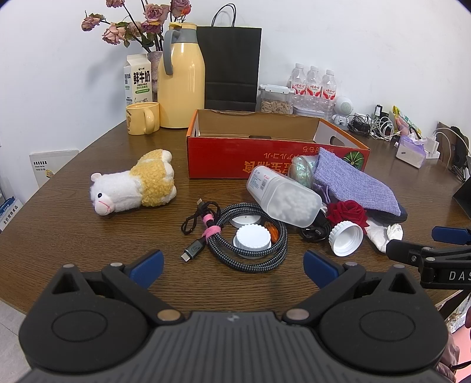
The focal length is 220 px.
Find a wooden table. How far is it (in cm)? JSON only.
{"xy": [74, 229], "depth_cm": 23.1}
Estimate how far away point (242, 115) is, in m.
0.512
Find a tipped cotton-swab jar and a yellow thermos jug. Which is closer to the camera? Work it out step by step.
Tipped cotton-swab jar: pixel (283, 196), depth ≈ 22.6 cm
Yellow thermos jug: pixel (181, 85), depth ≈ 52.3 cm
Comparison: 22.6 < 52.3
Closer: tipped cotton-swab jar
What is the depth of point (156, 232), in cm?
24.6
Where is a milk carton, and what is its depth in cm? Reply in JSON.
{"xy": [138, 79], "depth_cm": 56.5}
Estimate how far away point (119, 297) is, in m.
0.072
